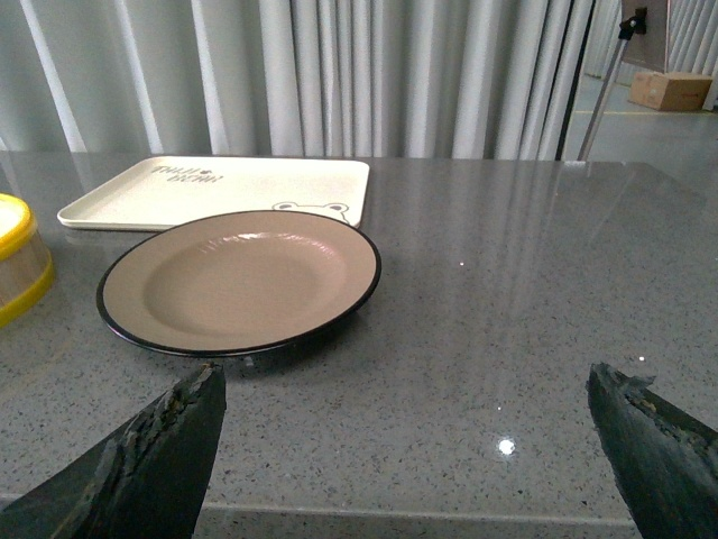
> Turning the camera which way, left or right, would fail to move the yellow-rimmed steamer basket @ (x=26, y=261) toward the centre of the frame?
right
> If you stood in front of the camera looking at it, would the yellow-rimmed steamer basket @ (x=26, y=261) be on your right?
yes
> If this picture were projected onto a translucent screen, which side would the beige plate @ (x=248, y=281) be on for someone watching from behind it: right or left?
right
